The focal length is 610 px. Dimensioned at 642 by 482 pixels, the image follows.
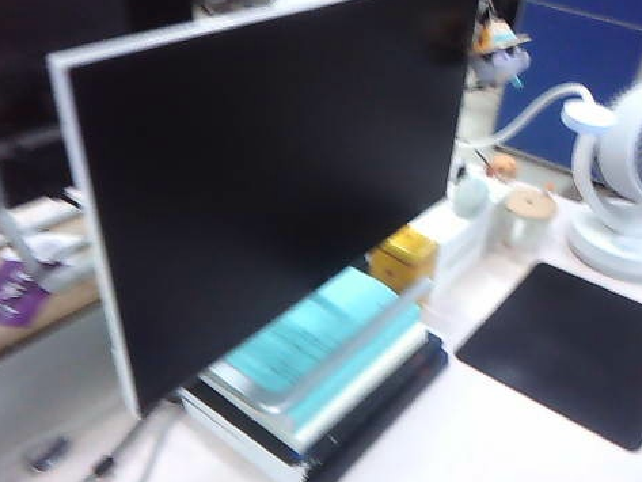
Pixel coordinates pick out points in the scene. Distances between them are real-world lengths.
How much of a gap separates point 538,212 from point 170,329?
72.7 cm

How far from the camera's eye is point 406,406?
78.1cm

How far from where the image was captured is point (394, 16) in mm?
593

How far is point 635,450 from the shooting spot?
743mm

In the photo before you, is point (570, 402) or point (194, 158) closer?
point (194, 158)

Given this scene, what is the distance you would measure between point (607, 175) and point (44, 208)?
2.812 feet

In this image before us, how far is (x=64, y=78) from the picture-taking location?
38.7 cm

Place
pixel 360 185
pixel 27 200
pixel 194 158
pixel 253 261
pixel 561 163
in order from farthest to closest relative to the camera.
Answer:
pixel 561 163
pixel 27 200
pixel 360 185
pixel 253 261
pixel 194 158

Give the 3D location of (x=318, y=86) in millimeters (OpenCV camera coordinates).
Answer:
(-2, -136, 553)

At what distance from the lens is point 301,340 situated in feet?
2.486

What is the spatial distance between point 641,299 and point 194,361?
77.1 centimetres

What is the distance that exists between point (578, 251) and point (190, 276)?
0.791m

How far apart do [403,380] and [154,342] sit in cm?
36.1

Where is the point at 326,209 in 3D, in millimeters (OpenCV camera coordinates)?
(6, -32, 642)

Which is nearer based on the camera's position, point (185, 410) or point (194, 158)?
point (194, 158)

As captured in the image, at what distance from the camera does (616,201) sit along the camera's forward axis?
1057 mm

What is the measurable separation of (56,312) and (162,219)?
0.314 metres

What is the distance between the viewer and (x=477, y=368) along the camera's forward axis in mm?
853

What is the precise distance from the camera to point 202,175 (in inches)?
19.50

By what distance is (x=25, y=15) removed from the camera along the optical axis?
0.698 m

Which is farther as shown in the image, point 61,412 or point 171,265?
point 61,412

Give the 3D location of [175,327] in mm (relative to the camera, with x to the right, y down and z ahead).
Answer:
(-125, 76, 545)

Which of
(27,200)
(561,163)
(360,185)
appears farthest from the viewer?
(561,163)
